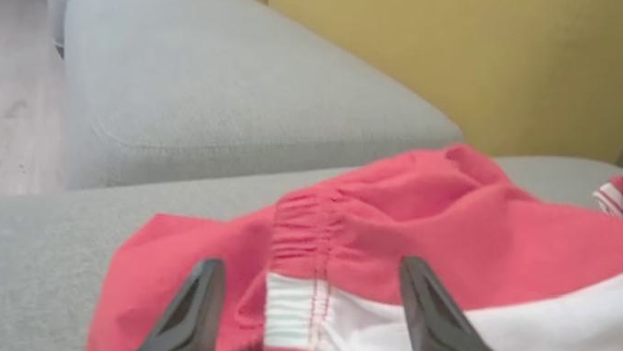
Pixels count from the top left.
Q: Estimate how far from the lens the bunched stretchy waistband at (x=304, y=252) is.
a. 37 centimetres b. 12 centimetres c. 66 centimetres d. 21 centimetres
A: b
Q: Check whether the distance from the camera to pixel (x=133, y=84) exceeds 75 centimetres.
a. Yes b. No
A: b
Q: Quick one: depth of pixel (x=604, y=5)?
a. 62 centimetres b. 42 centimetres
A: a
